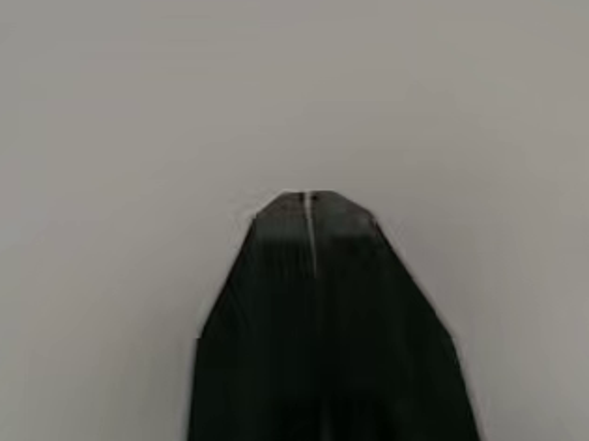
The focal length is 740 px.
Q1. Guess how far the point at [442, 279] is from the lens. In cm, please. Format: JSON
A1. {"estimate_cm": 20.3}

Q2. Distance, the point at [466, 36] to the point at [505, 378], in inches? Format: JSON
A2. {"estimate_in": 4.1}

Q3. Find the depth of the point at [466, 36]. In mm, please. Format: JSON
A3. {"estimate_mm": 230}

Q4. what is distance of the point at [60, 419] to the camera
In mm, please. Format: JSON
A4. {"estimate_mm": 207}

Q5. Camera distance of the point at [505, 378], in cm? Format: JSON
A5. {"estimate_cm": 19.1}

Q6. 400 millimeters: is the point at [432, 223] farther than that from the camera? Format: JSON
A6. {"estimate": false}

